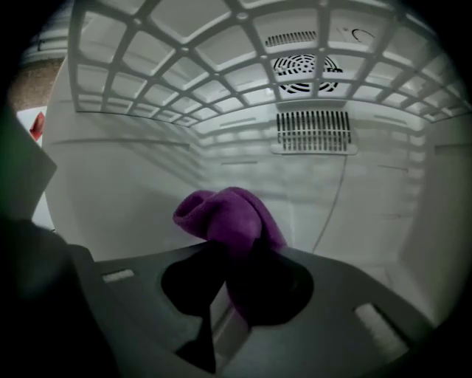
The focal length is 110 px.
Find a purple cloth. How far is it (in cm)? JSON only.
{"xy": [231, 217], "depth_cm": 8.5}
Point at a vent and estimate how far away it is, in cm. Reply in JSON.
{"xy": [320, 131], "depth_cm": 10.3}
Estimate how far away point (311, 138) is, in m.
0.109
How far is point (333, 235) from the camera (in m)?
0.109
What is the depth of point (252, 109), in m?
0.132
